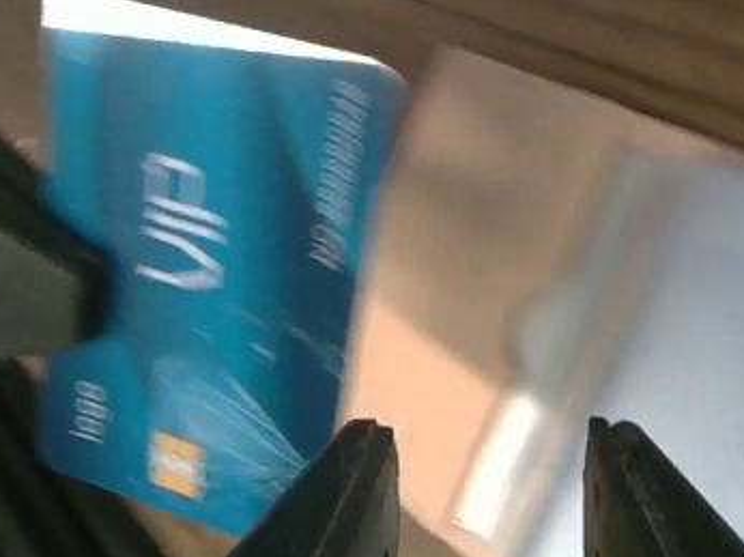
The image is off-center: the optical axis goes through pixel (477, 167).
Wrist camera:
What move, in meters along the camera axes (x forward, y left, z up), would bring the gripper's fingertips exactly to the VIP card?
(0.028, 0.042, 0.025)

